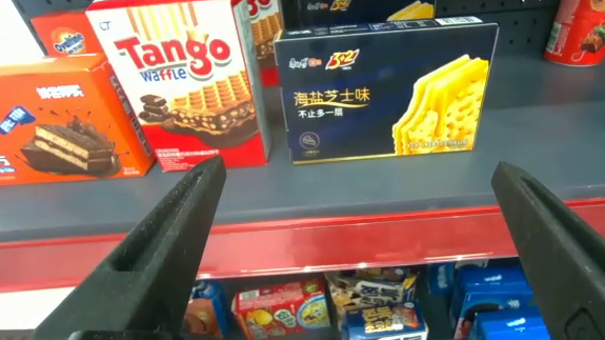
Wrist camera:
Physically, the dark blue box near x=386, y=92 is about 15 centimeters in length.
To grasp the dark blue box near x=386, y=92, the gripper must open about 10 centimeters.
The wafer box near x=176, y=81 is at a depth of 23 centimeters.
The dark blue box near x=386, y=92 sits 25 centimeters from the camera.
